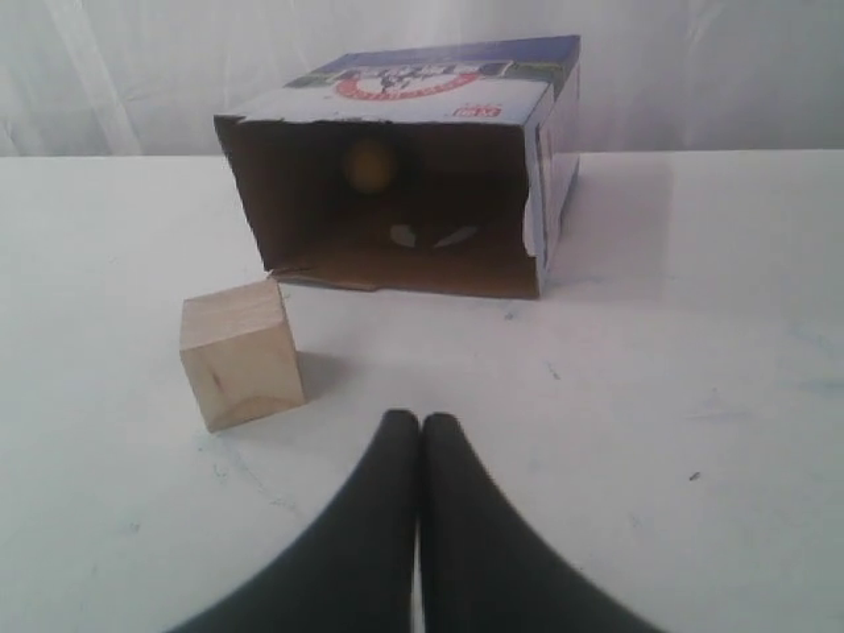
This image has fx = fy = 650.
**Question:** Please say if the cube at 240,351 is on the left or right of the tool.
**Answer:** left

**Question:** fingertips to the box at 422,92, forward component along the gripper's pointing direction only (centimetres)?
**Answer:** 40.8

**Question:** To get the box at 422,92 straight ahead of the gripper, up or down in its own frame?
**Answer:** up

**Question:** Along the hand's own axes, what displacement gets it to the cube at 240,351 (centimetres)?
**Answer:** left 10.2 / down 9.6 / forward 24.4

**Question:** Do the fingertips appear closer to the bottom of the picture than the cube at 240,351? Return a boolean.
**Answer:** true

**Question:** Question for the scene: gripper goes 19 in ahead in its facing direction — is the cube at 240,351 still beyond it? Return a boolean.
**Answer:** false

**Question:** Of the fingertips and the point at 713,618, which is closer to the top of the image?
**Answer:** the fingertips

